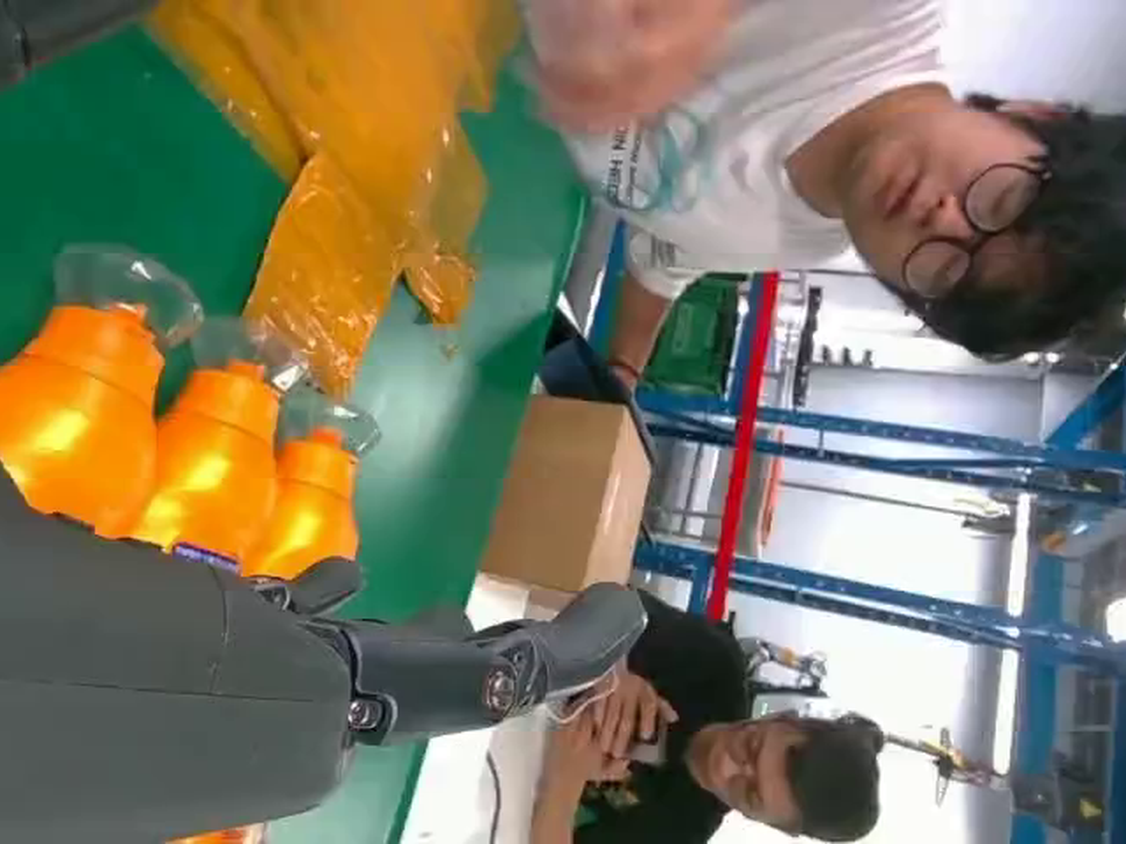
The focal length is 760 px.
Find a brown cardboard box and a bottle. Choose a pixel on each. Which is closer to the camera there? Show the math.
Brown cardboard box: pixel (567, 519), depth: about 84.7 cm
Bottle: pixel (58, 412), depth: about 29.7 cm
Depths: 29.7 < 84.7
Closer: bottle
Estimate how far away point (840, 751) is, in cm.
115.1
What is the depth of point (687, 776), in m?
1.372
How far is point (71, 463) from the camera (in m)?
0.297
